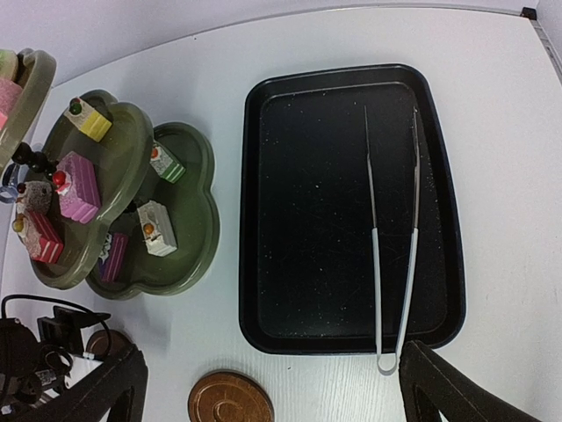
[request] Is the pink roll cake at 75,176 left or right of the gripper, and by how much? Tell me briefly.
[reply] 18.7 cm left.
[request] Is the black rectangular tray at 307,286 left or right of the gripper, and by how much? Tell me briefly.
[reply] 3.9 cm right.
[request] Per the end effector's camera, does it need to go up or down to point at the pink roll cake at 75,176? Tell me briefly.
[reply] Should be up.
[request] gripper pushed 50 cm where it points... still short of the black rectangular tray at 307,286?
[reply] no
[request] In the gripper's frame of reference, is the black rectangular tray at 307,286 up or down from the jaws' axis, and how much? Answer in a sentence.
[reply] You'd move 13.1 cm down.
